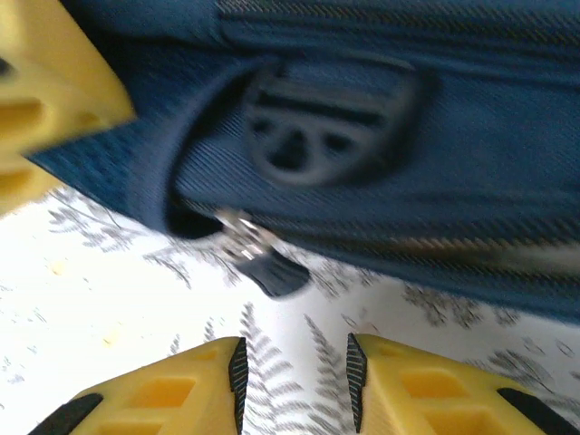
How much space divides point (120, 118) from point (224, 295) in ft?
0.363

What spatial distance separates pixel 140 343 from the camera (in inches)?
6.68

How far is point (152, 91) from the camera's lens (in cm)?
8.5

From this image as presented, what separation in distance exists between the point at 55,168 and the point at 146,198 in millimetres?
21

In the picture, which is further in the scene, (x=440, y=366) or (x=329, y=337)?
(x=329, y=337)

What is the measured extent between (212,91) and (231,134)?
0.012 m

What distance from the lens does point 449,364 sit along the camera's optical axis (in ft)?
0.234

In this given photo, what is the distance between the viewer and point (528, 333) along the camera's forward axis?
0.137 meters

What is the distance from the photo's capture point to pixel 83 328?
0.180 m

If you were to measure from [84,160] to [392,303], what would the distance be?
127 millimetres

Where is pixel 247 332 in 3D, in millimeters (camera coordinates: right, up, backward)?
(-20, -52, -161)

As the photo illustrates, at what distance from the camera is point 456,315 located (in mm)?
144

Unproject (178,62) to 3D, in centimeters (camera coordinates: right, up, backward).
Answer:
(-2.8, 3.8, -8.8)

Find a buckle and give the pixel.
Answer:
(313, 127)

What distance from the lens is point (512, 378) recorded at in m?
0.131

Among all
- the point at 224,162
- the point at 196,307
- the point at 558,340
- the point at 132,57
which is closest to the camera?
the point at 224,162

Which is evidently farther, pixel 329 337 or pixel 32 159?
pixel 329 337

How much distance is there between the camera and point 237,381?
82 millimetres
